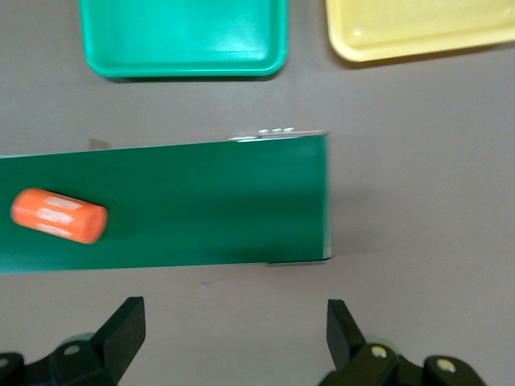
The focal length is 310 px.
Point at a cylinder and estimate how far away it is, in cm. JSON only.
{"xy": [59, 215], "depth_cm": 34.8}
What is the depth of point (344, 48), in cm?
37.0
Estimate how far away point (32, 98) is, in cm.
42.6
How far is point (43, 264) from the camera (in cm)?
39.0
